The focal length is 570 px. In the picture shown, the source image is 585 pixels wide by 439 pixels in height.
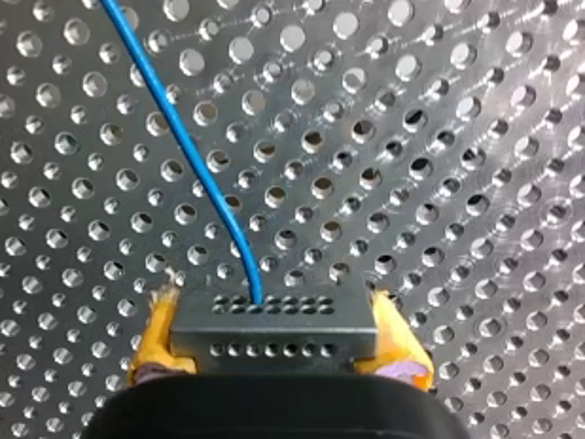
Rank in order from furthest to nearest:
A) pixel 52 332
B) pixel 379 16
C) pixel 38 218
pixel 52 332 → pixel 38 218 → pixel 379 16

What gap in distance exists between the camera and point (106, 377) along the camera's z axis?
27.7cm

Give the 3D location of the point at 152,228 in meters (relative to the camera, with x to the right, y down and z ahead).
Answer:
(-0.061, 0.004, 0.247)

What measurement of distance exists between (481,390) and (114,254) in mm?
183

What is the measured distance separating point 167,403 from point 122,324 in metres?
0.201

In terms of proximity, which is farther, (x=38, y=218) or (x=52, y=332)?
(x=52, y=332)

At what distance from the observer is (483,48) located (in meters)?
0.217

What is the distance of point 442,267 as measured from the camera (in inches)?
9.87

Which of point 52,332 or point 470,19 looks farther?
point 52,332

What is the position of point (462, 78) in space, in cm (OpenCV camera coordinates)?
(6.4, -5.3, 22.1)

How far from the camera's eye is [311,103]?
0.741 feet

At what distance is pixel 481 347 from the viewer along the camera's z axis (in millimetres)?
265

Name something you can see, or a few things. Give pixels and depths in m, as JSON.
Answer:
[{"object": "connector", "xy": [277, 316], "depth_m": 0.111}, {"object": "worktop", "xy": [474, 184], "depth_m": 0.237}]

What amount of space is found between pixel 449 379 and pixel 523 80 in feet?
0.453

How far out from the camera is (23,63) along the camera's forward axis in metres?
0.222

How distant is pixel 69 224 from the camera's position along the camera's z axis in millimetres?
247

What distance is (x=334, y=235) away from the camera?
0.249 m

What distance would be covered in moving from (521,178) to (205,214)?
0.427 ft
